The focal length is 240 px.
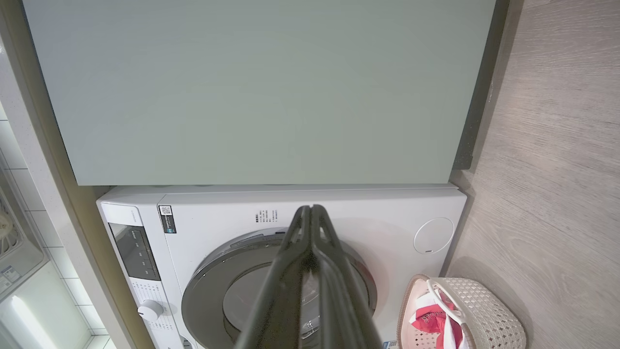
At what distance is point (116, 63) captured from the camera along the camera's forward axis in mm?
389

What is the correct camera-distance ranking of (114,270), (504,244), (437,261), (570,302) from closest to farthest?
(570,302), (504,244), (114,270), (437,261)

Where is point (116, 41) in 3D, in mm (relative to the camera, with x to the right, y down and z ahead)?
(-322, -253, 377)

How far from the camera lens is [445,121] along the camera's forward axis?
0.51 m

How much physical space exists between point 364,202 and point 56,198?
25.09 inches

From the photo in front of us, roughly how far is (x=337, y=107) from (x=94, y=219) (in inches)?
22.96

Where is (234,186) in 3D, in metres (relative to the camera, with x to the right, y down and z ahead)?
(-0.167, -0.016, 0.520)

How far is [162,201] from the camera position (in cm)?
49.2

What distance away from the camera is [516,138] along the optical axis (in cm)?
49.1

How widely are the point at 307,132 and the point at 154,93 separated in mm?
285

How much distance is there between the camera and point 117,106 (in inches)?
16.33

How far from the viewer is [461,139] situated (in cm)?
54.2

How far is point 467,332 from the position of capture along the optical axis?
0.43 meters

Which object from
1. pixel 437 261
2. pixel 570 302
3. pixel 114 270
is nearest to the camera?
pixel 570 302

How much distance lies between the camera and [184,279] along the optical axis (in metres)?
0.57

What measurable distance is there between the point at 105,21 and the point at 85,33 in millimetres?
41

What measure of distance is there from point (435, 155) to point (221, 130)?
46.5cm

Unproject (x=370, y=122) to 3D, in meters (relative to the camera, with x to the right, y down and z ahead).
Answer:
(0.123, -0.147, 0.489)

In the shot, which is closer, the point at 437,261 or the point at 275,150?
the point at 275,150

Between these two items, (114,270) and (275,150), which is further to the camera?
(114,270)

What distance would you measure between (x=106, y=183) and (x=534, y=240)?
0.86 metres

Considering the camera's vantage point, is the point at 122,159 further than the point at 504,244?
No

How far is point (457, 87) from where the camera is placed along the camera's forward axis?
1.587ft
